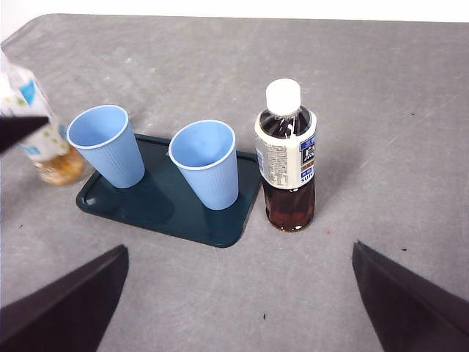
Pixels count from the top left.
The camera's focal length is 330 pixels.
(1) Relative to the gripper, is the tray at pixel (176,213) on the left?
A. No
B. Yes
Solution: B.
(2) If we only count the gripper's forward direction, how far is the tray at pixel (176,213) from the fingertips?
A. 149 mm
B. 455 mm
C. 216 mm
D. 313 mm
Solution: D.
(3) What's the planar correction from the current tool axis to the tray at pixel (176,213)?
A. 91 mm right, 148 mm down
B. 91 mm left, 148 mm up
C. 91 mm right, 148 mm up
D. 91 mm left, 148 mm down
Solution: D.
